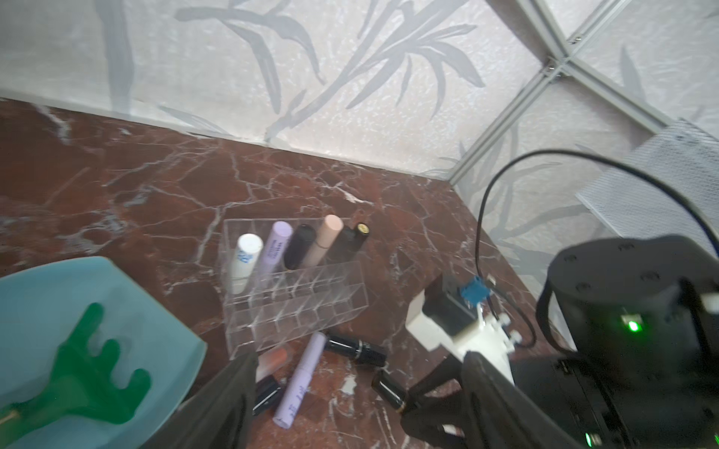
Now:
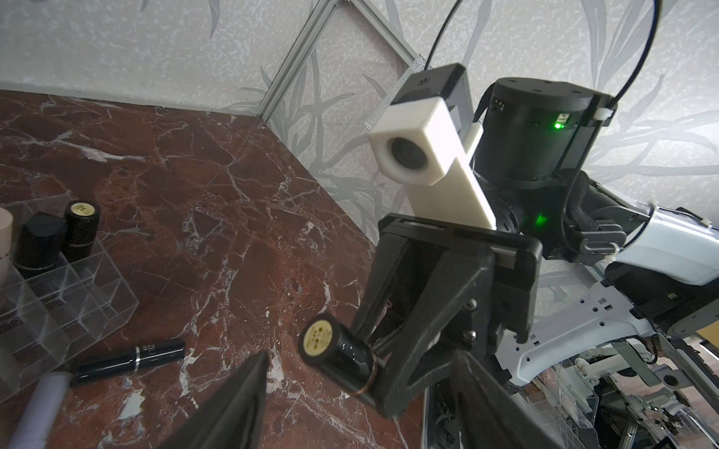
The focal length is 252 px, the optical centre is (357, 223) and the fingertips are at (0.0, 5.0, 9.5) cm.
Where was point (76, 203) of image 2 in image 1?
[360, 224]
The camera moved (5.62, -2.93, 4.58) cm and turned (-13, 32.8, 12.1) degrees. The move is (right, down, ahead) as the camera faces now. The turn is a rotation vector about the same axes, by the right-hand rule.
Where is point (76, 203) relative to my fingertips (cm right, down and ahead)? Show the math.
In image 1: (360, 224)
Lens distortion: small
Corrected for the turn = (360, 224) rotated by (13, -32.8, -12.1) degrees = (190, 176)
Disparity in x = 190 − 76 = 114 px
Pixels from centre = 190 − 357 = -167 px
Depth = (focal length × move right − pixels from centre × move ahead) ÷ disparity = (252 × 5.62 − (-167) × 4.58) ÷ 114 = (1416.24 − (-764.86)) ÷ 114 = 2181.1 ÷ 114 = 19.1 cm
Right of the camera ≈ -21.4 cm
Down from the camera ≈ -1.4 cm
From the fingertips = (right, down, depth) − fingertips = (-21.4, -1.4, 19.1) − (0.0, 5.0, 9.5) = (-21.4, -6.4, 9.6) cm
Between the fingers? no
